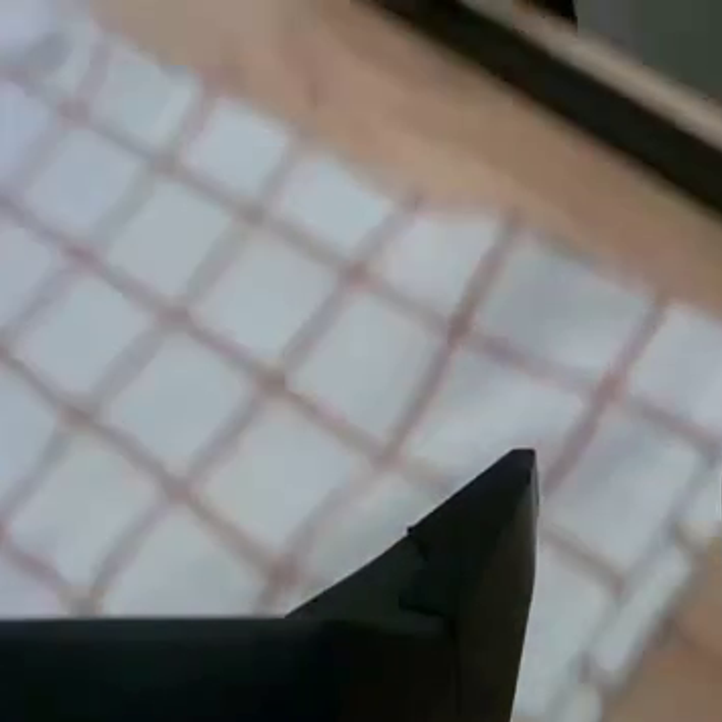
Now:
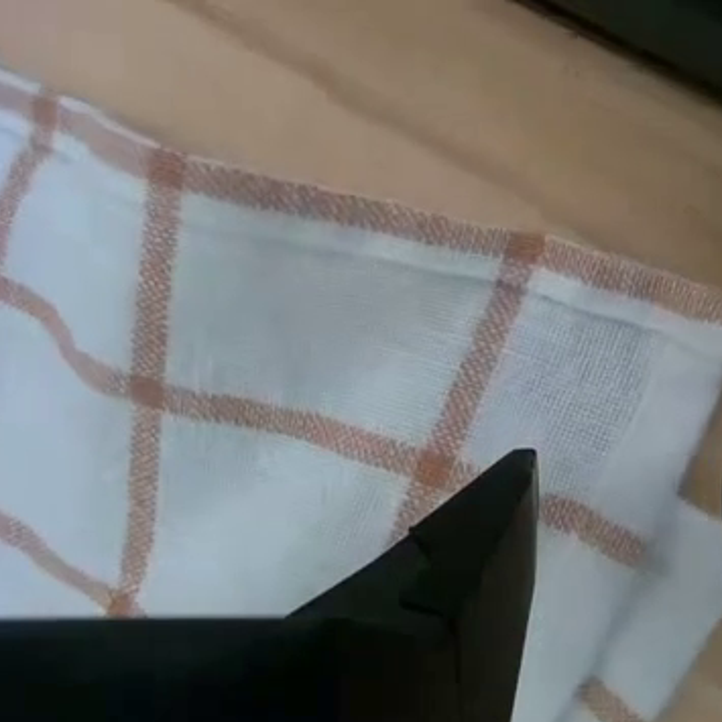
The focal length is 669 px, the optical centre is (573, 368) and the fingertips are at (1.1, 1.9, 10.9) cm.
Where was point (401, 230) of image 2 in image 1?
[611, 279]
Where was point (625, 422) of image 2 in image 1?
[710, 383]
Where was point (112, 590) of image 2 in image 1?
[382, 446]
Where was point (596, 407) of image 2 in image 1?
[697, 374]
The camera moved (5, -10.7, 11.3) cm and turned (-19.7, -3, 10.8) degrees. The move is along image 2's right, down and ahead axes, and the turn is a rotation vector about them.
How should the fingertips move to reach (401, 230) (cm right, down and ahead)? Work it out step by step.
Match in image 1: (611, 279)
Lens distortion: small
Corrected for the turn = (611, 279) rotated by (19.7, 3, -10.8) degrees = (610, 13)
Shift in y = 13 - 230 = -217 px
Pixels from centre = 13 - 368 = -355 px
Depth = (focal length × move down - pixels from centre × move ahead) / shift = (669 × (-10.7) - (-355) × 11.3) / (-217) = (-7158.3 - (-4011.5)) / (-217) = -3146.8 / (-217) = 14.5 cm
Right of the camera = (x - centre x) × depth / focal length = (401 - 573) × 14.5 / 669 = -3.7 cm
Down from the camera = (y - centre y) × depth / focal length = (230 - 368) × 14.5 / 669 = -3.0 cm
From the fingertips = (right, down, depth) - fingertips = (-3.7, -3.0, 14.5) - (1.1, 1.9, 10.9) = (-4.8, -4.9, 3.6) cm
Between the fingers? no
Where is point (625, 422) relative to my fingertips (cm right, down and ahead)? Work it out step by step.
Match in image 1: (710, 383)
Lens distortion: small
Corrected for the turn = (710, 383) rotated by (19.7, 3, -10.8) degrees = (734, 113)
Shift in y = 113 - 422 = -309 px
Pixels from centre = 113 - 368 = -255 px
Depth = (focal length × move down - pixels from centre × move ahead) / shift = (669 × (-10.7) - (-255) × 11.3) / (-309) = (-7158.3 - (-2881.5)) / (-309) = -4276.8 / (-309) = 13.8 cm
Right of the camera = (x - centre x) × depth / focal length = (625 - 573) × 13.8 / 669 = 1.1 cm
Down from the camera = (y - centre y) × depth / focal length = (422 - 368) × 13.8 / 669 = 1.1 cm
From the fingertips = (right, down, depth) - fingertips = (1.1, 1.1, 13.8) - (1.1, 1.9, 10.9) = (0.0, -0.8, 2.9) cm
Between the fingers? no
